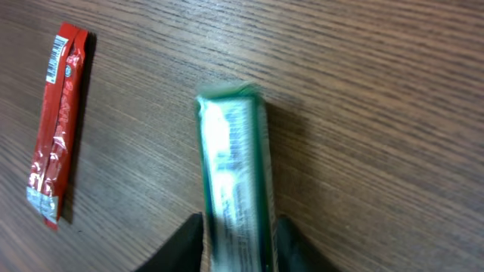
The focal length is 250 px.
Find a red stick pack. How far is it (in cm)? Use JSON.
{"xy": [53, 152], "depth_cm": 17.8}
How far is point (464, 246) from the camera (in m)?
0.098
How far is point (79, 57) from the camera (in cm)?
16.3
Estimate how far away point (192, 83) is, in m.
0.139
